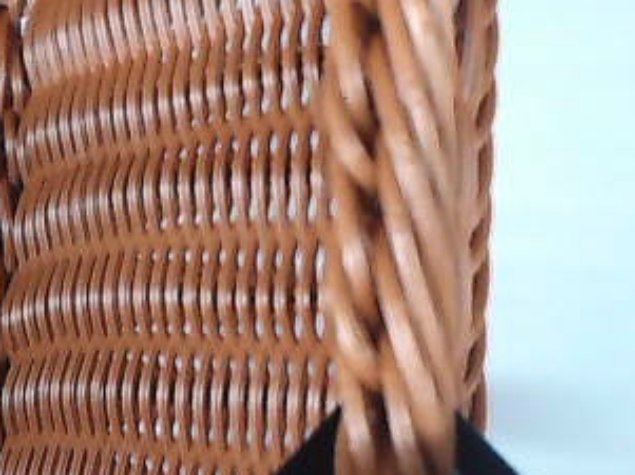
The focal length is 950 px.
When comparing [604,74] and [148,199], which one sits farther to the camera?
[604,74]

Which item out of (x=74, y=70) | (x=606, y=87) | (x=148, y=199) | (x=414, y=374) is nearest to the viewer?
(x=414, y=374)

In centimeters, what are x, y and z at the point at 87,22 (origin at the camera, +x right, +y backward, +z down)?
(-5.8, -24.9, -5.5)

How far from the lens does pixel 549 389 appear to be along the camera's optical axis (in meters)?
0.260

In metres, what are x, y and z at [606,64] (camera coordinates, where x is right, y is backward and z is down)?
(0.087, -0.282, -0.052)

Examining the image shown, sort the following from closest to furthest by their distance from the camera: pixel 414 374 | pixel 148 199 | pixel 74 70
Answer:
pixel 414 374 → pixel 148 199 → pixel 74 70

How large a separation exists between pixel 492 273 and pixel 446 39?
182 millimetres

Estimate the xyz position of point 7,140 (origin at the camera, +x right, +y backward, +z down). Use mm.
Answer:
(-83, -266, -26)

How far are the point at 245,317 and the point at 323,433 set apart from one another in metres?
0.089

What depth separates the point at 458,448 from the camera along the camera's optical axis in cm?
11.1

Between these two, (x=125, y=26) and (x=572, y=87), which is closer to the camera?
(x=125, y=26)

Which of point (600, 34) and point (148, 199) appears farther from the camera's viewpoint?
point (600, 34)

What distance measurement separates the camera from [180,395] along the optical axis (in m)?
0.215

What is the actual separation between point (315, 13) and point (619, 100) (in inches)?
4.66

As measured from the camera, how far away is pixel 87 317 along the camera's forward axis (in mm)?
238

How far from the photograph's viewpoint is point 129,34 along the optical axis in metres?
0.238

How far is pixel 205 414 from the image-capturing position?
20.9cm

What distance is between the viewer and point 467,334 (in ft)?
0.357

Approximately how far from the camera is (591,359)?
257mm

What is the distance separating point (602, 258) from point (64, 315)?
14.6cm

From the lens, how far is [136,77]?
0.769 feet

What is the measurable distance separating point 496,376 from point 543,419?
18 millimetres

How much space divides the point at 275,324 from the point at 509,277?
102mm
